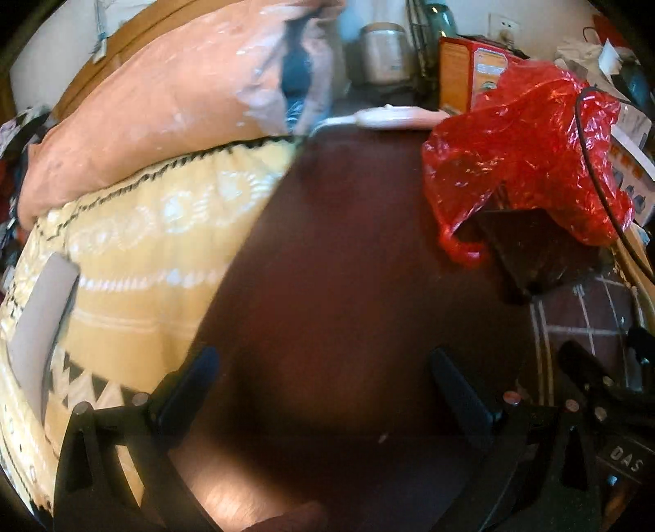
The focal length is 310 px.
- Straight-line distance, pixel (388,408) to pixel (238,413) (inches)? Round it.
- 2in
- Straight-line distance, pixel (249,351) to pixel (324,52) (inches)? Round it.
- 13in
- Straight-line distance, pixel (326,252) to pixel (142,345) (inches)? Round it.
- 7in
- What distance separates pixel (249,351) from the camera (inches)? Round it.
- 5in
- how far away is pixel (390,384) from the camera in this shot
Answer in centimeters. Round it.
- 11cm
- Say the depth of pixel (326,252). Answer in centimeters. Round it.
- 15cm
